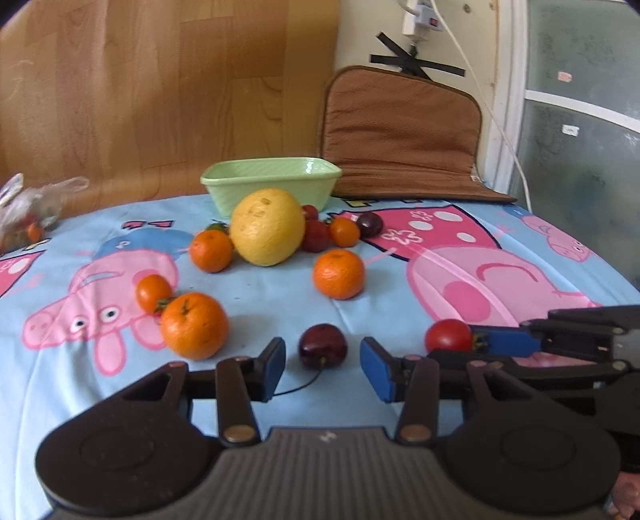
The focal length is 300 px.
Question: Is the big yellow citrus or the dark cherry wider in reality?
Answer: The big yellow citrus

Question: Keeping the big yellow citrus where it is, which way must the brown cushion located at (403, 136) be moved to reach it, right or left?
Answer: Left

Question: Express, in the camera's frame, the shift needed to bring the brown cushion located at (403, 136) to the location of the dark cherry located at (322, 346): left/right, up/down, forward/back. (Unit: mm)
Answer: Left 154 millimeters; down 313 millimeters; back 382 millimeters

Question: Imagine the robot picked up the big yellow citrus and placed it at the brown cushion located at (403, 136). Would it have moved the object closer to the camera or farther from the camera?
Answer: Farther

Question: Which way in the image, up or down, should the robot move the brown cushion located at (403, 136) to put it at the big yellow citrus?
Answer: Down

